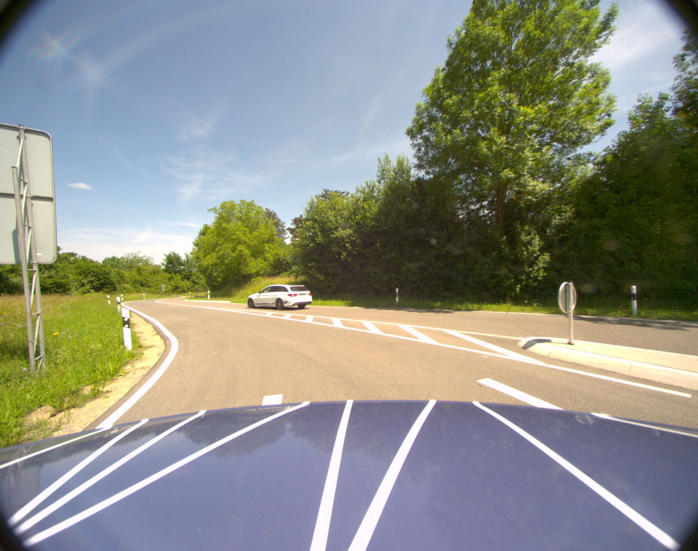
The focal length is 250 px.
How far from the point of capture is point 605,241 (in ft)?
33.9

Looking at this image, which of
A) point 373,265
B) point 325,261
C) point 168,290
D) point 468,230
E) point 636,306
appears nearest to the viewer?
point 636,306

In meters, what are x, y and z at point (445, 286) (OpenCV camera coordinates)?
(6.04, 0.52, 15.50)

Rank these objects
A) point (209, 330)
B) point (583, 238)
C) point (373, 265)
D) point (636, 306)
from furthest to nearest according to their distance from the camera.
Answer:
point (373, 265)
point (583, 238)
point (636, 306)
point (209, 330)

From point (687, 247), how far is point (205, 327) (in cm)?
1834

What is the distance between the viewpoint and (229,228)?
27840mm

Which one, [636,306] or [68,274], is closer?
[636,306]

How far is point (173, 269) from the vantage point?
2666 inches

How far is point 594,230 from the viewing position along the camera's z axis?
11262mm

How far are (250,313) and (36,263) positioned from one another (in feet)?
29.4

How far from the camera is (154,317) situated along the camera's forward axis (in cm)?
1335

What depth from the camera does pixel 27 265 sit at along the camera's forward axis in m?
4.48

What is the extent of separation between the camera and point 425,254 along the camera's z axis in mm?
16039

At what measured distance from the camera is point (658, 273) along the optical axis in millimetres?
9615

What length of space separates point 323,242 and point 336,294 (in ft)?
14.7

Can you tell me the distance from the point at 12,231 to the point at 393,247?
1533 cm

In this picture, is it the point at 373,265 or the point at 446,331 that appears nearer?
the point at 446,331

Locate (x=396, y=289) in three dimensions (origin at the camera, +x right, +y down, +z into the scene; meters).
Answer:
(3.23, 0.79, 17.14)

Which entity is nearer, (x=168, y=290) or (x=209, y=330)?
(x=209, y=330)

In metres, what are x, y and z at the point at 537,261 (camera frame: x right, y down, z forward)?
(9.44, -0.84, 12.37)

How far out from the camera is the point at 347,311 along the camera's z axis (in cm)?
1300

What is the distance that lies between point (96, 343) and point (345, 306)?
11.1 metres

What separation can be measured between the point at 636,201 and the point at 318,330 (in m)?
14.8
